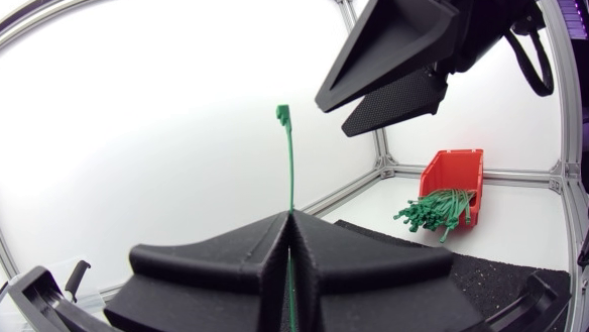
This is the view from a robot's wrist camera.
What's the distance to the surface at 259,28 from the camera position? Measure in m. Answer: ~0.575 m
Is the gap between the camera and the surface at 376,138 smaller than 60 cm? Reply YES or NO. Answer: NO
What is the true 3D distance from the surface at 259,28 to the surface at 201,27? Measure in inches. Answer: ~6.9 in
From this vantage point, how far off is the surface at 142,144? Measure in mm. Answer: ~439 mm
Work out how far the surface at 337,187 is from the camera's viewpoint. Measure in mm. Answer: ~768 mm
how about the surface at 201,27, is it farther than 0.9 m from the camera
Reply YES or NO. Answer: NO
